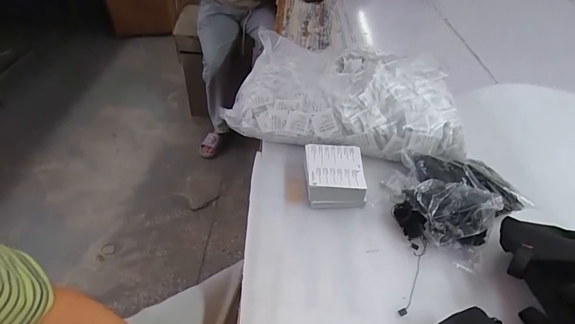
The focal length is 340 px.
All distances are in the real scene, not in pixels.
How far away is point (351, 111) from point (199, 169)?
1423 mm

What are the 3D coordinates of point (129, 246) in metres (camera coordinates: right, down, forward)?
(-0.643, 0.344, 1.371)

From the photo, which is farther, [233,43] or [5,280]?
[233,43]

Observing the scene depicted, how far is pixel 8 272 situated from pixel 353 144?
496 millimetres

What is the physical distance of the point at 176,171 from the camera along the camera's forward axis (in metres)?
1.996

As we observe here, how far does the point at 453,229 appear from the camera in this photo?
0.477 metres

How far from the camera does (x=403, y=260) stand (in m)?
0.488

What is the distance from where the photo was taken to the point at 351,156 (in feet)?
1.889

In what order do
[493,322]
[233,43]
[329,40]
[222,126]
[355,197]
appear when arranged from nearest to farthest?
[493,322]
[355,197]
[329,40]
[233,43]
[222,126]

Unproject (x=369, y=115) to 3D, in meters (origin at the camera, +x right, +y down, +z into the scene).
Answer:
(0.146, -0.082, 0.596)

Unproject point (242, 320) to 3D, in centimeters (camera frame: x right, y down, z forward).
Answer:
(-5.4, 19.1, 40.5)

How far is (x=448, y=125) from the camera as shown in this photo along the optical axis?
1.937 feet

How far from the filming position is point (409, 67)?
69.3 centimetres

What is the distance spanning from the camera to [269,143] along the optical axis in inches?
25.53

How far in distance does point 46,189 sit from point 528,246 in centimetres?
178.7

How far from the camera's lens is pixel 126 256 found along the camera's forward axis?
131.1cm

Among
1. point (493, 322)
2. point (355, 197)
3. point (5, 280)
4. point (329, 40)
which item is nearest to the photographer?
point (5, 280)

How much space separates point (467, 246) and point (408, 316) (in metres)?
0.143

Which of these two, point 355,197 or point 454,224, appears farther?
point 355,197

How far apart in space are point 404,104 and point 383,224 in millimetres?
235

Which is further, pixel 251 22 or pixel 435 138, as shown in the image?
pixel 251 22

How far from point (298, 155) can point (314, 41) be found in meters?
0.571

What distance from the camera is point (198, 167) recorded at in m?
1.881
